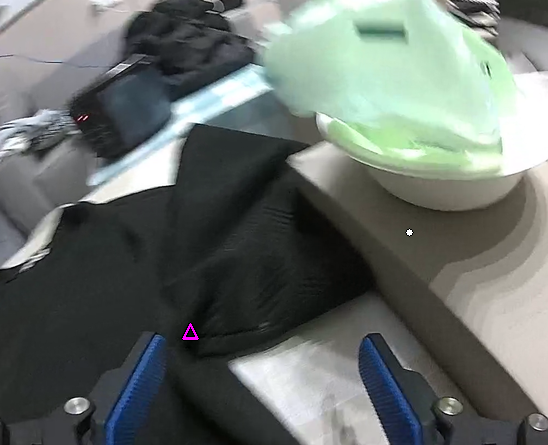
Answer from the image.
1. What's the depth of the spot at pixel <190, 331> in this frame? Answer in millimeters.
215 mm
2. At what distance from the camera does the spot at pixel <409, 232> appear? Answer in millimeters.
154 mm
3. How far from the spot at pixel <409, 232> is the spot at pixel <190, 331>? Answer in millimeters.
154 mm
